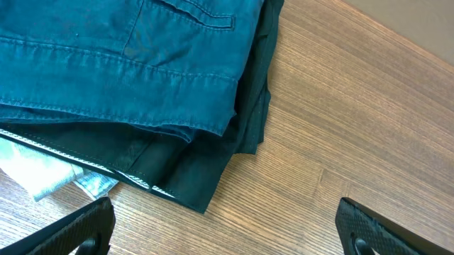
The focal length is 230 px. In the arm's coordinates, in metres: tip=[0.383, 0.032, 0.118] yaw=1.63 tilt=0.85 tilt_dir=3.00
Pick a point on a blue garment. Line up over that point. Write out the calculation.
Blue garment: pixel (135, 62)
Where the gripper would land: (200, 212)
Error right in the image ≈ -0.053 m
Error up in the image ≈ 0.089 m
Image right, in the arm's axes = (cos(yaw), sin(yaw)) = (cos(1.63), sin(1.63)) = (-0.059, 0.998)
Image up, in the arm's axes = (-sin(yaw), cos(yaw)) = (-0.998, -0.059)
Move = error right · image right + error up · image up = -0.053 · (-0.059, 0.998) + 0.089 · (-0.998, -0.059) = (-0.086, -0.058) m
Target = tip + move = (0.383, 0.032) + (-0.086, -0.058) = (0.297, -0.026) m
Length of the move = √((-0.086)² + (-0.058)²) = 0.104 m
Already lined up (within 0.02 m)? 0.104 ≥ 0.02, so no
